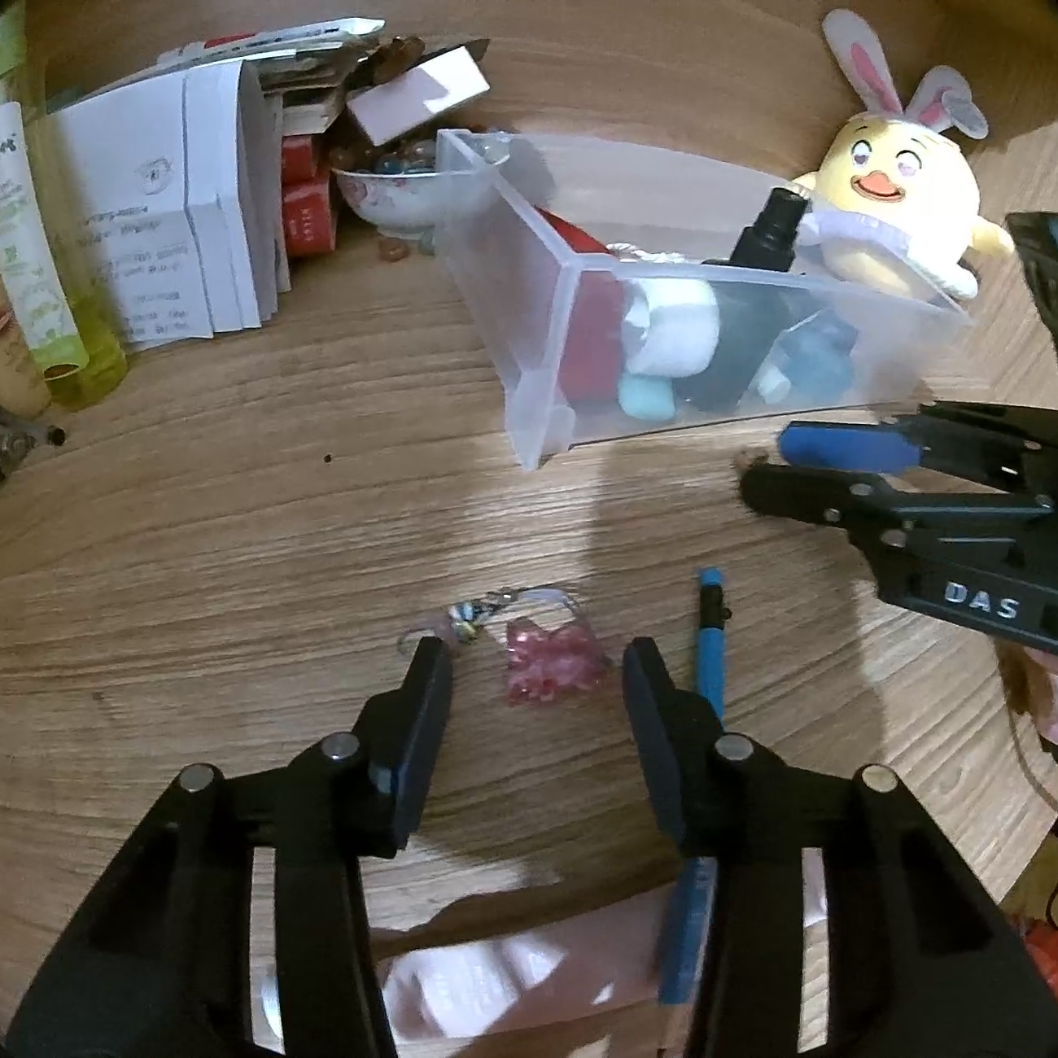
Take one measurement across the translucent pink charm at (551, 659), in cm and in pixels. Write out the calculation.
True size: about 2.8 cm
Opposite edges: (508, 660), (607, 658)
Apparent size = sqrt((607 - 508)^2 + (660 - 658)^2) = 99 px
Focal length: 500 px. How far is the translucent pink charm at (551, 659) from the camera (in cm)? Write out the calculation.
Distance = focal length * true size / apparent size = 500 * 2.8 / 99 = 14.1 cm
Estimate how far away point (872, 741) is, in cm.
12.8
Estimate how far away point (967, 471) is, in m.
0.137
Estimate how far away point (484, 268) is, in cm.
17.3
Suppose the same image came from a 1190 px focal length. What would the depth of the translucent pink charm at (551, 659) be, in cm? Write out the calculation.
Distance = focal length * true size / apparent size = 1190 * 2.8 / 99 = 33.7 cm
